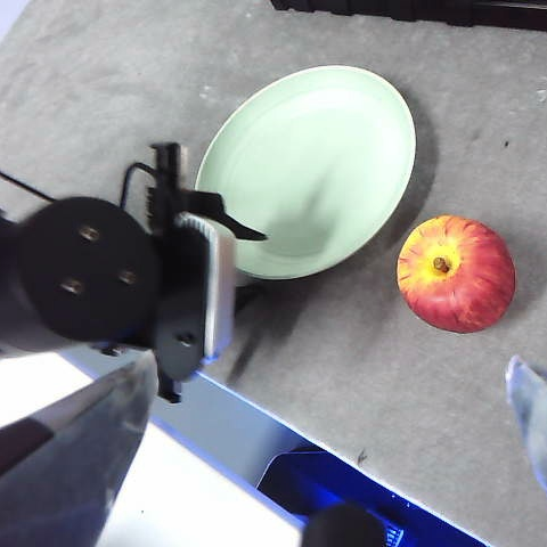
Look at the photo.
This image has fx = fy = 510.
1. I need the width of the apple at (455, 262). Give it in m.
Just about 0.070 metres.
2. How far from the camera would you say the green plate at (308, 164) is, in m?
Close to 0.451 metres.
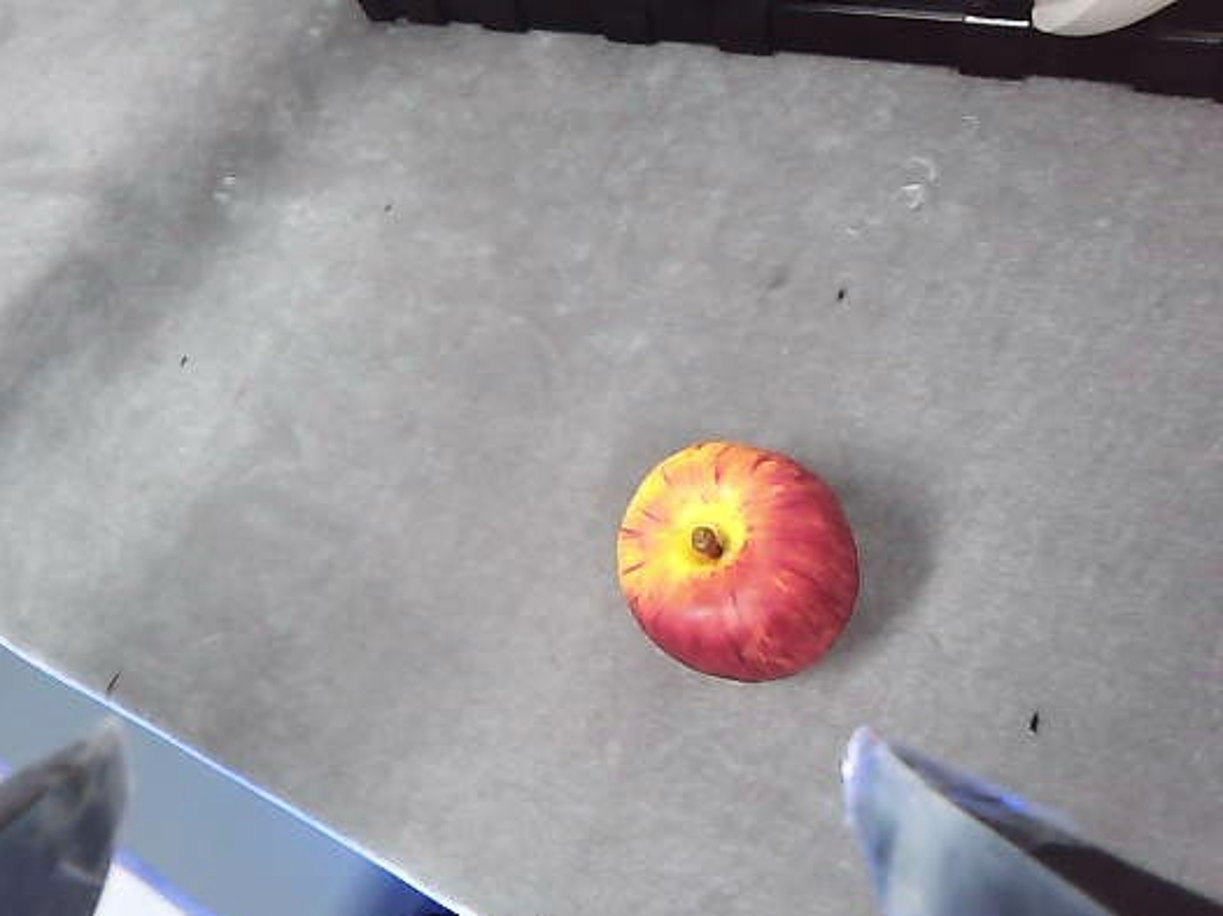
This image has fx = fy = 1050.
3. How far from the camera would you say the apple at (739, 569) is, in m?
Close to 0.299 metres.
